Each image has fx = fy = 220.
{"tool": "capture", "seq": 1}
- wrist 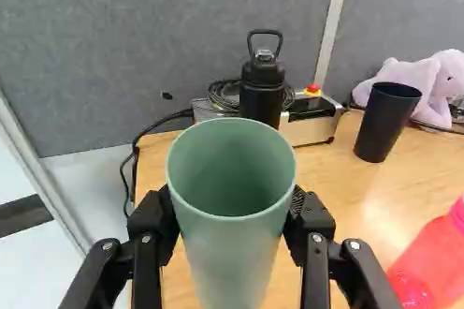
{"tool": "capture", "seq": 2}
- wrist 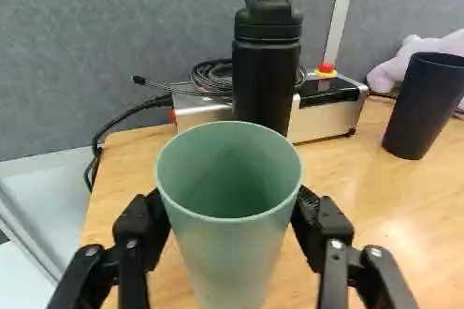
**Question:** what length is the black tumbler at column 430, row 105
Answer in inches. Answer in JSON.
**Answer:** {"answer_in": 7.2}

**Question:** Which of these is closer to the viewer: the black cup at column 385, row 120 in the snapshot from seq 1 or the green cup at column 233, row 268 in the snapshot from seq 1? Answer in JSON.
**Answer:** {"answer": "green cup"}

